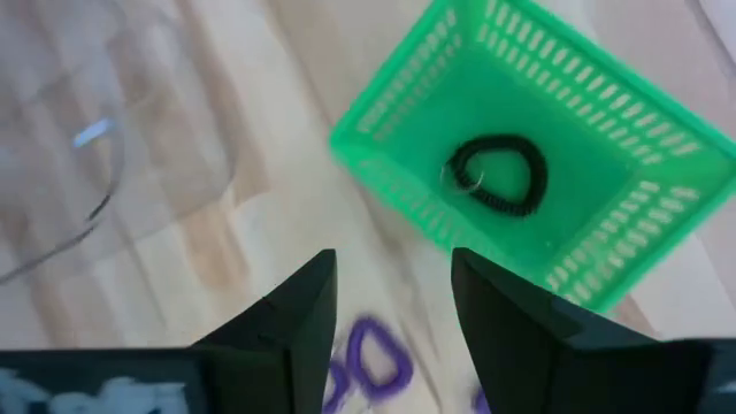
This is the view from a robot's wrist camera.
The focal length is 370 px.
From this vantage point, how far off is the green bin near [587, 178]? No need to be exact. 0.21 meters
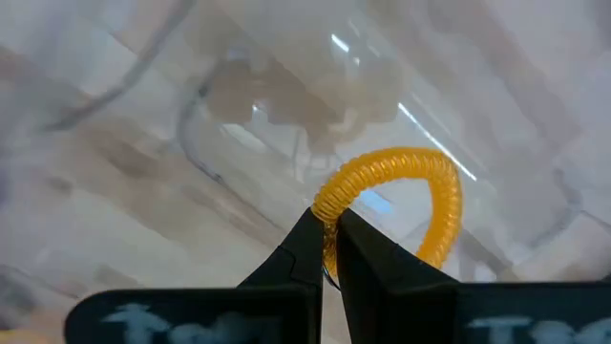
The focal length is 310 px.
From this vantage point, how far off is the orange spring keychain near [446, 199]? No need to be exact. 0.11 meters
